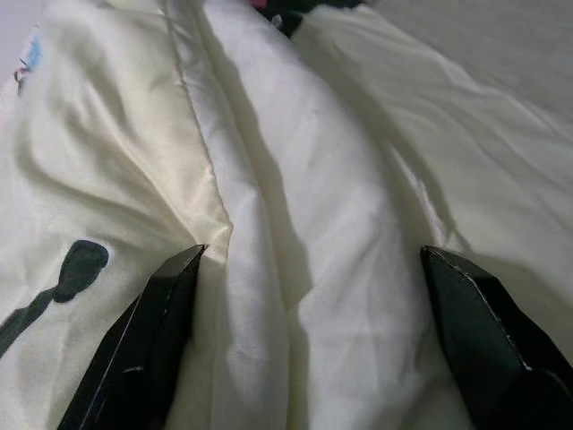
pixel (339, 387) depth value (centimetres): 8.0
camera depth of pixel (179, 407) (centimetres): 8.0
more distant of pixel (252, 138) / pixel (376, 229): pixel (252, 138)
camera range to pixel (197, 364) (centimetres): 8.7
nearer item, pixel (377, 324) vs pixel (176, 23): pixel (377, 324)
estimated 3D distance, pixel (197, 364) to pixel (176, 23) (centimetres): 14.4
